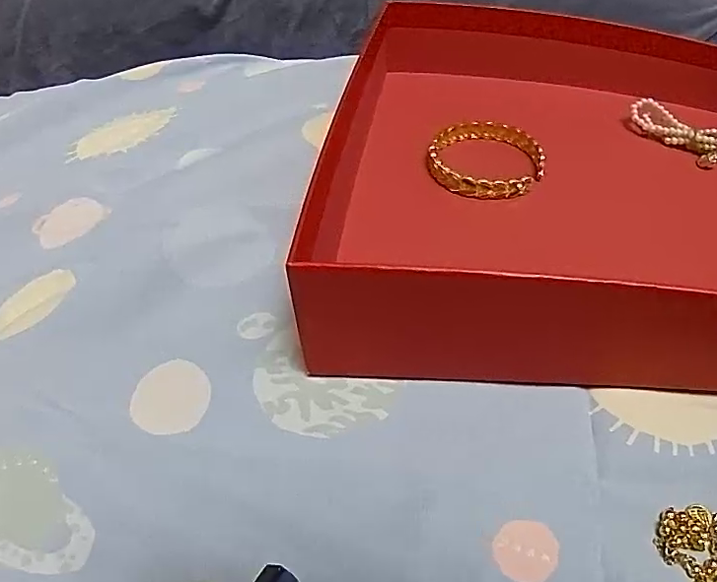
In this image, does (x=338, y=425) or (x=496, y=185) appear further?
(x=496, y=185)

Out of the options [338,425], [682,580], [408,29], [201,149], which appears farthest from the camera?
[408,29]

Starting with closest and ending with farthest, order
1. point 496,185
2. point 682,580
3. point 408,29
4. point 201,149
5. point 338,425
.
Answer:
point 682,580, point 338,425, point 496,185, point 201,149, point 408,29

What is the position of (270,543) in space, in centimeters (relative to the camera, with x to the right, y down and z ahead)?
(-2.7, 6.9, 16.2)

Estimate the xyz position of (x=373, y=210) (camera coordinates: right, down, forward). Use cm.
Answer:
(0.6, -3.5, 26.6)

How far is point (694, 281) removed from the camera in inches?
9.12

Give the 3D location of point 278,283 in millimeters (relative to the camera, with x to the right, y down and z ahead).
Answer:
(-31, -4, 236)

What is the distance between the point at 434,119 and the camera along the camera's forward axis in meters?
0.323

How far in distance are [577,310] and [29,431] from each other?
0.189 metres

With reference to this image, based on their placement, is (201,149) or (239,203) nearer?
(239,203)

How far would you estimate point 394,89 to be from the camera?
0.351 metres

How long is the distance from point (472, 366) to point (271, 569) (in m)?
0.106

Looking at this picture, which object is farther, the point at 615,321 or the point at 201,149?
the point at 201,149

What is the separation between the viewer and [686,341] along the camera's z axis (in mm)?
172

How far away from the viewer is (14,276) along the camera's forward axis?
0.252 meters

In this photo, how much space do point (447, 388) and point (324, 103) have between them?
0.205 metres

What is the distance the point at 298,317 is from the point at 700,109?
31.0 cm

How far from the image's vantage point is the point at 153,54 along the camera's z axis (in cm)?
79.4

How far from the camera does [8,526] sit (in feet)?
0.549

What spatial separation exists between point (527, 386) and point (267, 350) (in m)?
0.091

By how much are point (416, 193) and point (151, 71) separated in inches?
8.98

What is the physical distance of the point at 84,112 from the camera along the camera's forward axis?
14.12 inches

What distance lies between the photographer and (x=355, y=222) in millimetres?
261
